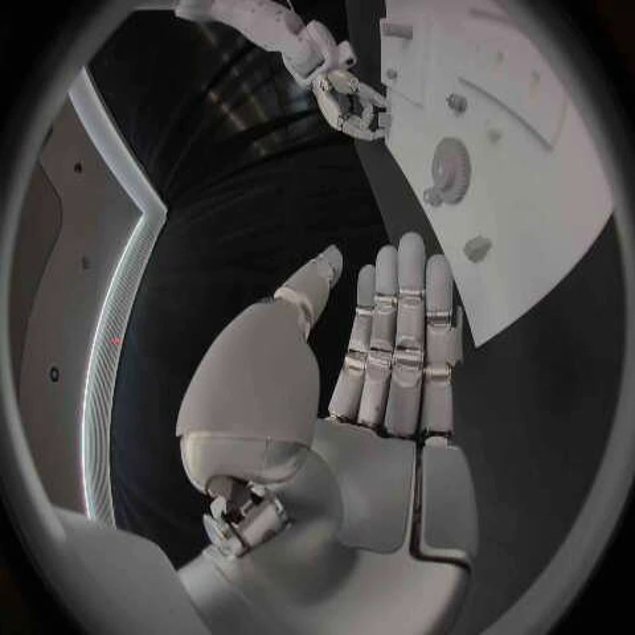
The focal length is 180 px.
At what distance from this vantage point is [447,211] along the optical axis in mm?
168

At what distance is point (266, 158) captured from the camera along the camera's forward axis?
133.9 cm

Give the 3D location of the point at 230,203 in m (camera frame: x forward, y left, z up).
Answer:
(1.139, 0.663, 0.663)

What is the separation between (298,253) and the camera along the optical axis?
839 mm

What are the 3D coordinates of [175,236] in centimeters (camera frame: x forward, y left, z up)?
(112.8, 118.0, 51.5)

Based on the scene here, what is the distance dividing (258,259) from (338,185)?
2.032ft

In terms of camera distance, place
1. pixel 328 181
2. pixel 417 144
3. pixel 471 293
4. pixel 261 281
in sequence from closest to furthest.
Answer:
pixel 471 293 → pixel 417 144 → pixel 261 281 → pixel 328 181

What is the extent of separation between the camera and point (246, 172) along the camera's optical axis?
1.31m

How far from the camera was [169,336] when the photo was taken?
2.468 ft

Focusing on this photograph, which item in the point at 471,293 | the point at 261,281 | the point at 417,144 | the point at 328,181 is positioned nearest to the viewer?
the point at 471,293

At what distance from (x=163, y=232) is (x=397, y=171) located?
1864 mm

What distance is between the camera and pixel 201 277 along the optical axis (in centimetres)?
87.7

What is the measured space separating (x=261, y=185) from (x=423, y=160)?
128.0cm

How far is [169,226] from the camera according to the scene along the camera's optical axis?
121.4 cm

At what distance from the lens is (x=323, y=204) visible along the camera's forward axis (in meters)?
0.97

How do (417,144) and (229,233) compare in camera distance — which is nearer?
(417,144)

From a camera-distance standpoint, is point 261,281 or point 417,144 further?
point 261,281

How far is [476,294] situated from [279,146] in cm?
171.8

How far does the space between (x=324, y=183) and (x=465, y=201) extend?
1.11 meters

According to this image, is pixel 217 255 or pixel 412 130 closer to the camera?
pixel 412 130

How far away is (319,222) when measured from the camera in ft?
2.98

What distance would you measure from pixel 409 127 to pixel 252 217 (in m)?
1.02

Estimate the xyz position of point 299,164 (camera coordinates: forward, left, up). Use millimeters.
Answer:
(1218, 165, 940)
